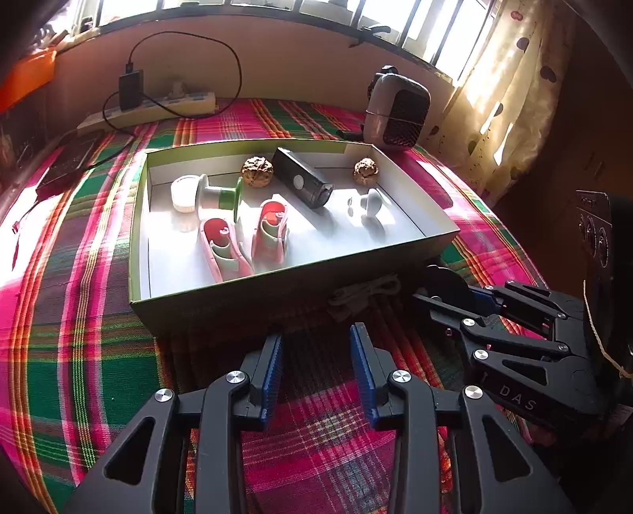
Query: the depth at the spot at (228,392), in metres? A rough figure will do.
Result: 0.07
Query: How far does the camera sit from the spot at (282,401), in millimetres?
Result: 107
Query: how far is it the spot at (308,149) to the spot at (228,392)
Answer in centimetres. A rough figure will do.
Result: 23
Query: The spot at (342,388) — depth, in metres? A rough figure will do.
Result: 0.12
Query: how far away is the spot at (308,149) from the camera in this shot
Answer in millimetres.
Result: 225
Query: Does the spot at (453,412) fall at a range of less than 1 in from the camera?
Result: Nope.
